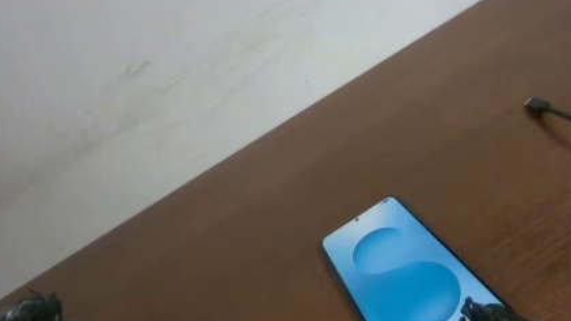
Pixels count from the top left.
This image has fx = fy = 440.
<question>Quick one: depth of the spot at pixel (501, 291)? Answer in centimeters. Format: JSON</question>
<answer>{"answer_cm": 26.8}</answer>
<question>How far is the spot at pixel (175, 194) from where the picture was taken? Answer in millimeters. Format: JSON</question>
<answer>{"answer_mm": 636}</answer>
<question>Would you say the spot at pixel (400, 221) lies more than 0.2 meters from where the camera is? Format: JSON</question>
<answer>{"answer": true}</answer>
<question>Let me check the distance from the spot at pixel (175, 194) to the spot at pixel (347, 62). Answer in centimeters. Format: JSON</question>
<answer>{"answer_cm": 31.2}</answer>
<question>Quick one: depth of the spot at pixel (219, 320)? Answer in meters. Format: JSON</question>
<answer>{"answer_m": 0.374}</answer>
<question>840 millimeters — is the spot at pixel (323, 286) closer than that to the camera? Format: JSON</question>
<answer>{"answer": true}</answer>
